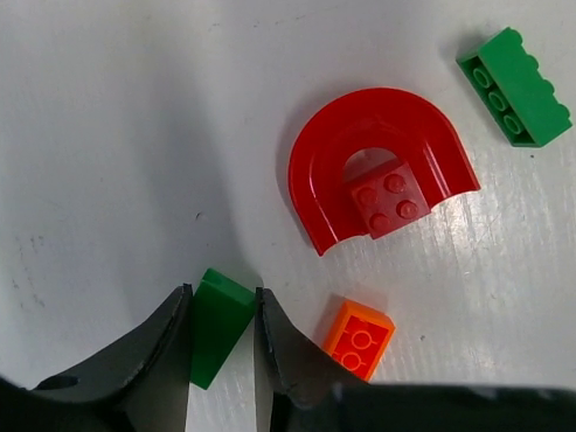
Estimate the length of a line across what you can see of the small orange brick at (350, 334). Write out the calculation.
True span ≈ 1.7 cm
Edges: (332, 325), (382, 350)
Apparent span = sqrt((382 - 332)^2 + (350 - 325)^2) = 56 px
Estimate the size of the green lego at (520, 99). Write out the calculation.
True span ≈ 3.1 cm
Edges: (485, 43), (547, 141)
Apparent span = sqrt((547 - 485)^2 + (141 - 43)^2) = 116 px
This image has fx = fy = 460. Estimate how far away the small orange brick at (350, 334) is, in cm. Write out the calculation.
Depth = focal length * true span / apparent span = 460 * 1.7 / 56 = 14.0 cm
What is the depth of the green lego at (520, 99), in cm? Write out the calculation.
Depth = focal length * true span / apparent span = 460 * 3.1 / 116 = 12.3 cm
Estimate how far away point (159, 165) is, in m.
0.147
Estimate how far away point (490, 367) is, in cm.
15.3
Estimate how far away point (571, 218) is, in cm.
14.0
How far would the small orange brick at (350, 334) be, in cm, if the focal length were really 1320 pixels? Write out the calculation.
Depth = focal length * true span / apparent span = 1320 * 1.7 / 56 = 40.1 cm
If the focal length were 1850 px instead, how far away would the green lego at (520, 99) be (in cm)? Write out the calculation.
Depth = focal length * true span / apparent span = 1850 * 3.1 / 116 = 49.4 cm
